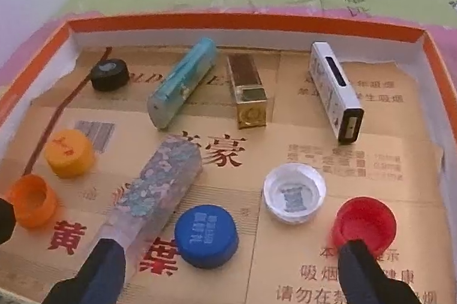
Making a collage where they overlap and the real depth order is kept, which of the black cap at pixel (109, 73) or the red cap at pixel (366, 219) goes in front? the red cap
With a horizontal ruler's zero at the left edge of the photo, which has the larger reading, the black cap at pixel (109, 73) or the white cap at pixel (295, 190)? the white cap
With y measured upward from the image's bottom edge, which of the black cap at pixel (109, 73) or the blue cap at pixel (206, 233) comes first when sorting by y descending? the black cap
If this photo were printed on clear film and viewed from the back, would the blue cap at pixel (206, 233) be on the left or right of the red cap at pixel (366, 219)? right
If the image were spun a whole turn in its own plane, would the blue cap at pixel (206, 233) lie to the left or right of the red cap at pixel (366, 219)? left
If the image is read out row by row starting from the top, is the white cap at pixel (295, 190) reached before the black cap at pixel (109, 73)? no
